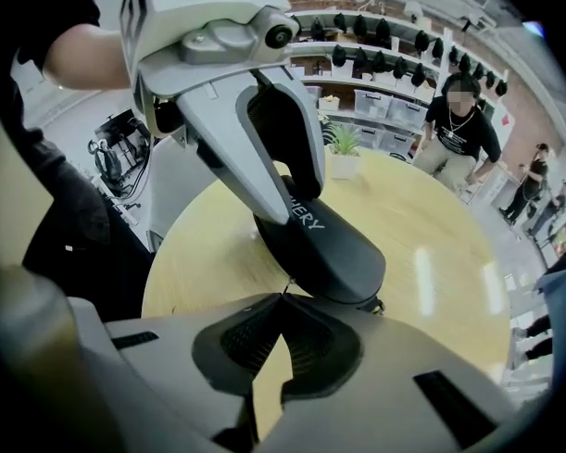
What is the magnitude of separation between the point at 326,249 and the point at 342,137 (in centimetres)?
19.4

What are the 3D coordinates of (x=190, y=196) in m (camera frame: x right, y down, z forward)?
(-0.406, -0.129, 0.543)

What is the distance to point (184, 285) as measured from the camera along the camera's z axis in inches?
5.40

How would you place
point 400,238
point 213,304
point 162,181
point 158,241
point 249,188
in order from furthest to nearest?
point 162,181, point 158,241, point 400,238, point 213,304, point 249,188

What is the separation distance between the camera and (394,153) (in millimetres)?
1459

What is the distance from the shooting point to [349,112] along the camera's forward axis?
1428 mm

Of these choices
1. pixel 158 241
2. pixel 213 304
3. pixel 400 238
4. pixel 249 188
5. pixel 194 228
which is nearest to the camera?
pixel 249 188

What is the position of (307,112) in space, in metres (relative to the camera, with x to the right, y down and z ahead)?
(0.019, -0.091, 0.092)

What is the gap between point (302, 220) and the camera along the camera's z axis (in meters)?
0.108

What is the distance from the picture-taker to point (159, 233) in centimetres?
38.1

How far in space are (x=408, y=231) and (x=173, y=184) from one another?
27.72 inches

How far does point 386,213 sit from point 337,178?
10.6cm

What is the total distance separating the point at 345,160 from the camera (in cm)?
20.4

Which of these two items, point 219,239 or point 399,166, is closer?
point 219,239

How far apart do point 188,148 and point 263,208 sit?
62.2 cm

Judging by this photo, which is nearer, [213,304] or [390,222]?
[213,304]

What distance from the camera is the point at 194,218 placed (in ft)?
0.672

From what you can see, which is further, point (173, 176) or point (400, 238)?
point (173, 176)

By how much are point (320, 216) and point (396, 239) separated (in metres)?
0.126

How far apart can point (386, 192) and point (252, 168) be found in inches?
9.62

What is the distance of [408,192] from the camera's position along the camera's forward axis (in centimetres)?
20.8

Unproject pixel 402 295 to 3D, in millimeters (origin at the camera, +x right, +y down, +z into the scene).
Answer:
(124, 72, 111)

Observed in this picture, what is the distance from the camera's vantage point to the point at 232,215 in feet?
0.660
